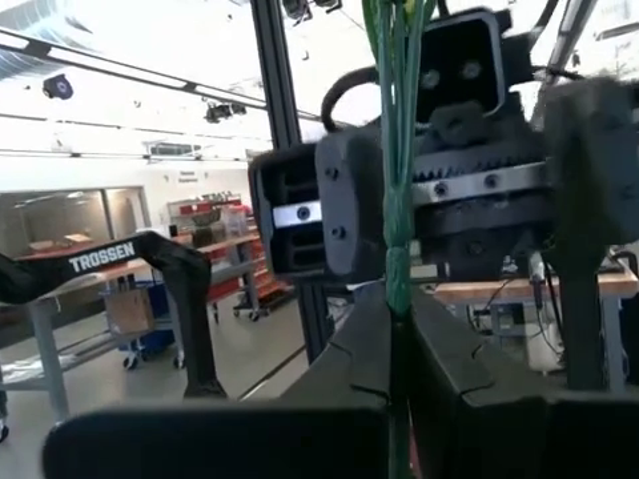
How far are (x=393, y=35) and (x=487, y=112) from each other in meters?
0.10

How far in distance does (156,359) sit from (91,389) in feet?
1.89

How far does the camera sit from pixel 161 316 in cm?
392.1

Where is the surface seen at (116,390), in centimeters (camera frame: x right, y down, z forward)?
(-158.5, 118.6, 351.7)

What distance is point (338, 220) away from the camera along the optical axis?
0.532 ft

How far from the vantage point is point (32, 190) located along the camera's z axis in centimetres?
463.0

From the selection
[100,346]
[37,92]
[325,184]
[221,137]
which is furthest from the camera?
[221,137]

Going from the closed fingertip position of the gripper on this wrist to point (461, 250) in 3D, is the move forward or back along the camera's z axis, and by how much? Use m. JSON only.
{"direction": "forward", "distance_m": 0.059}

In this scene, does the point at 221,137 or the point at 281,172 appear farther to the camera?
the point at 221,137

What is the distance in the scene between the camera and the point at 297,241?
0.19m

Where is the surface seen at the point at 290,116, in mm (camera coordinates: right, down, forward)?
(-39, -175, 618)

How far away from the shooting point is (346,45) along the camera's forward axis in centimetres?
453.4

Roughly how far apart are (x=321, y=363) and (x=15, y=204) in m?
5.45

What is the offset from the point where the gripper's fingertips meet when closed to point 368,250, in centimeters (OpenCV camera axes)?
(-0.1, -1.4, 4.8)

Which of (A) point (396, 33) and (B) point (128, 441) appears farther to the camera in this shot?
(A) point (396, 33)

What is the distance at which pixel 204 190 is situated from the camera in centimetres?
532.4

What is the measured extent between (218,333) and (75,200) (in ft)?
6.90

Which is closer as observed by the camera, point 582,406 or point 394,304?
point 582,406

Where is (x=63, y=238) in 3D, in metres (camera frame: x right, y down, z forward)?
(-2.689, -0.010, 4.752)

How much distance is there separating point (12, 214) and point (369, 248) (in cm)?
537.5

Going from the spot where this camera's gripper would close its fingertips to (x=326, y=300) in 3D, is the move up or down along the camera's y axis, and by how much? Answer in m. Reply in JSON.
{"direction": "down", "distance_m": 0.071}

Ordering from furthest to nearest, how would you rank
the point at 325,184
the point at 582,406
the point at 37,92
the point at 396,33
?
the point at 37,92, the point at 325,184, the point at 396,33, the point at 582,406

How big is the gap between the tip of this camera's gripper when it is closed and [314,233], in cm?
8.2

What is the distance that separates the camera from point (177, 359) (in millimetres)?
3965

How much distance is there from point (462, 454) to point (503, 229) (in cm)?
11.7

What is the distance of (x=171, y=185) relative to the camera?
5.19 meters

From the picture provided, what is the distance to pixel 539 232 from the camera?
160 mm
